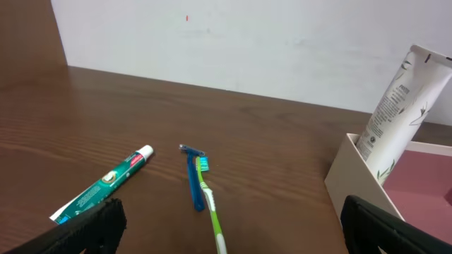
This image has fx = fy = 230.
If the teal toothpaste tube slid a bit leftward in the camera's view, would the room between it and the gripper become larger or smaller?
larger

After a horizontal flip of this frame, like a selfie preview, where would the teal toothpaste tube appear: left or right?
right

